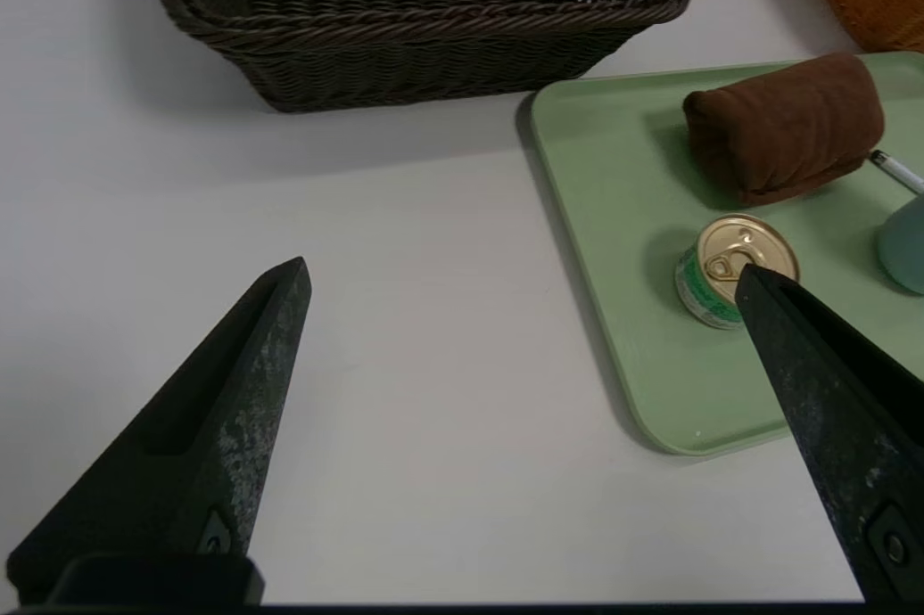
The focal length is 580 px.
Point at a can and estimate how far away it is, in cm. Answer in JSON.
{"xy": [738, 240], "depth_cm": 34.9}
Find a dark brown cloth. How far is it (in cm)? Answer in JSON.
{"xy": [785, 128], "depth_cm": 35.9}
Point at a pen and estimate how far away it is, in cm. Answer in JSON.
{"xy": [888, 164], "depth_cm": 43.2}
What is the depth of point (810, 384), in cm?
9.6
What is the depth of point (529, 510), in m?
0.301
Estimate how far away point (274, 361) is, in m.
0.101
